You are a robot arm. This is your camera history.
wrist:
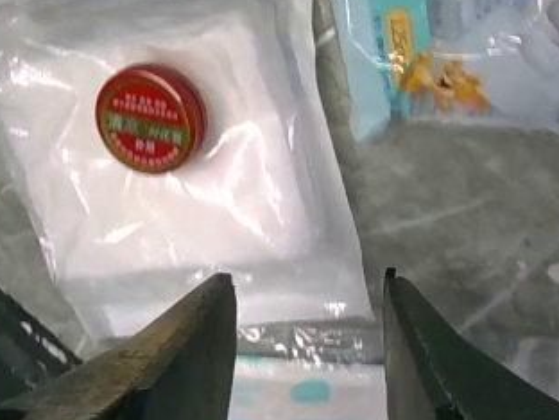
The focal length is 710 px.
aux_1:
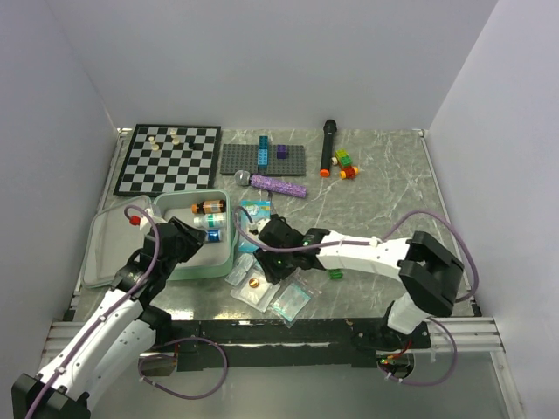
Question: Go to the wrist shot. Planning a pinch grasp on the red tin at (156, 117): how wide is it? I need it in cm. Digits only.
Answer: 2.5

